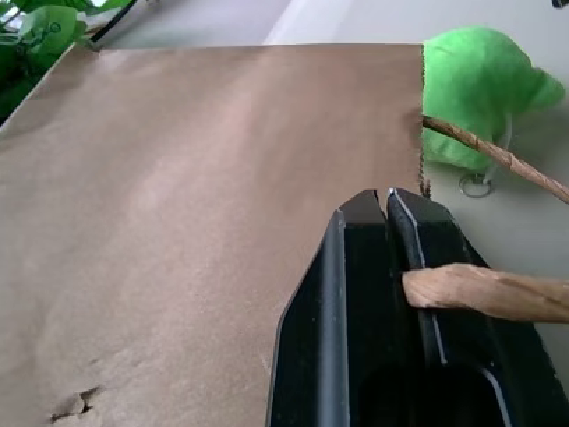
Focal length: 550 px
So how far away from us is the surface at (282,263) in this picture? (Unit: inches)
The surface at (282,263) sits about 5.1 in away.
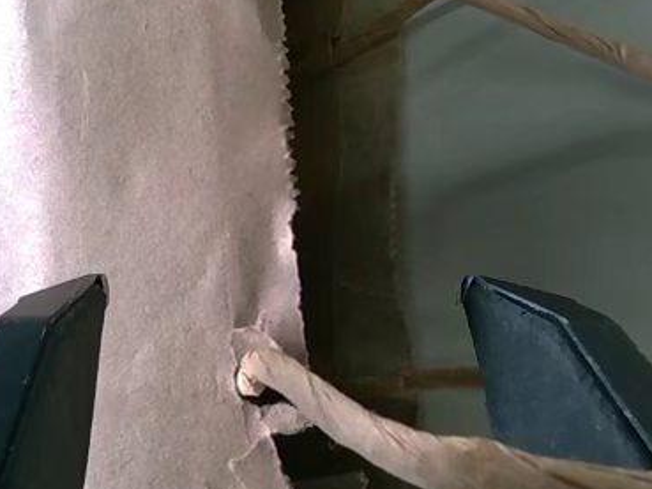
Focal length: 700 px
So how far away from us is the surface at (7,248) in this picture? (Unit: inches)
The surface at (7,248) sits about 5.3 in away.
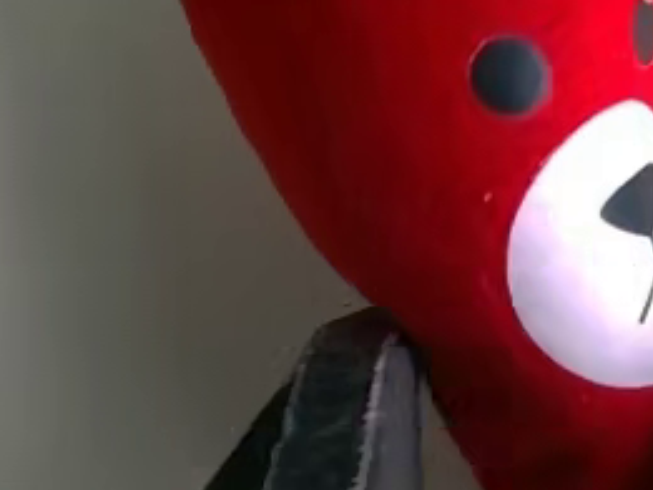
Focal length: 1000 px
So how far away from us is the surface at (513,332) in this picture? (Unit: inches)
The surface at (513,332) sits about 3.4 in away.
